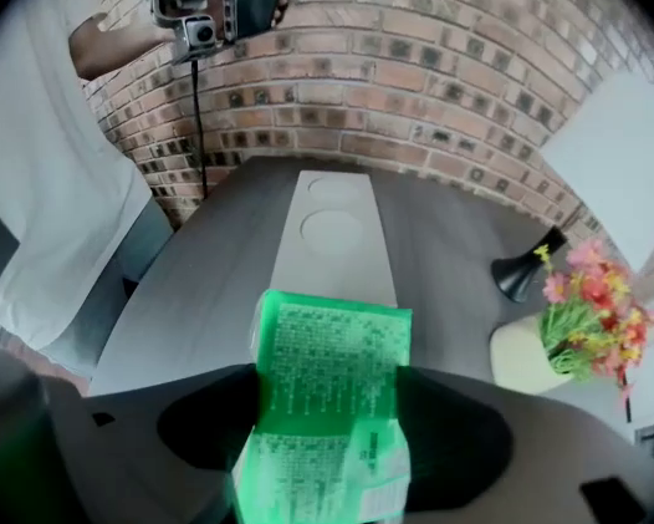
Measured from the camera, pixel (276, 352) is 7.9 centimeters away.
In this image, the depth of pixel (353, 288) is roughly 17.4 centimeters.
Measured from the camera, pixel (444, 135) is 38.9 centimeters away.
Pixel (296, 145) has a depth from the camera of 49.2 centimeters.
The estimated depth of pixel (442, 123) from the camera is 37.0 centimeters.
Measured from the camera, pixel (458, 304) is 24.6 centimeters away.
From the lens, pixel (414, 259) is about 29.4 centimeters away.
